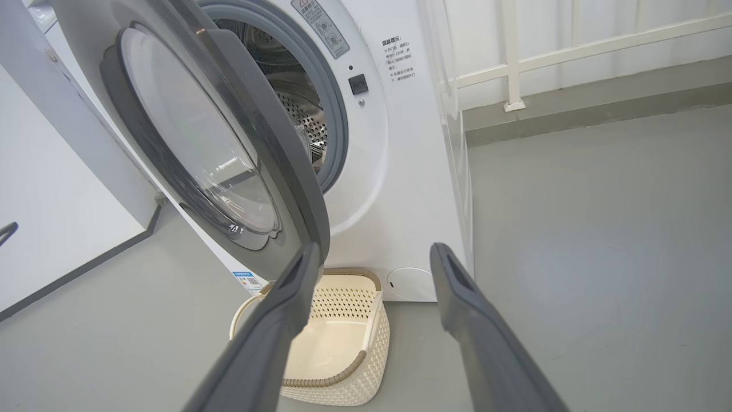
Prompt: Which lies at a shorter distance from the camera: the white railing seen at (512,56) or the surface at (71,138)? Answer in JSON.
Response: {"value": "white railing seen at (512,56)"}

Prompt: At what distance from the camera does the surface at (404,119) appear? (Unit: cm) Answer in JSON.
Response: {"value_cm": 35.1}

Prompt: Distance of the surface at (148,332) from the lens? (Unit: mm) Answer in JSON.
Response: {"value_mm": 794}

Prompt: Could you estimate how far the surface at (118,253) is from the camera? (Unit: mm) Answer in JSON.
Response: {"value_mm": 1382}

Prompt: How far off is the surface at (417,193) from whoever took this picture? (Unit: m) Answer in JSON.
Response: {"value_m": 0.412}

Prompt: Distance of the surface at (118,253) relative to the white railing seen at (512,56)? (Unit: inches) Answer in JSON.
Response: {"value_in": 76.6}

